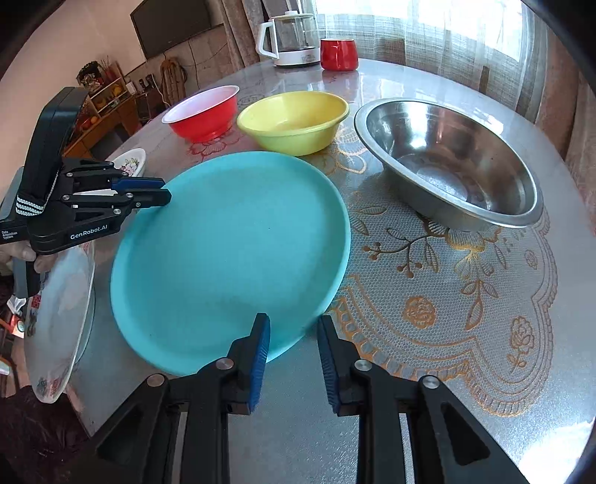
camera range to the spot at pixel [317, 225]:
6.4in.
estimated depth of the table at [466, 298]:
4.9in.
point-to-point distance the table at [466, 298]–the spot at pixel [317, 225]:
4.7in.
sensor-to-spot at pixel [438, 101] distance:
11.2in.
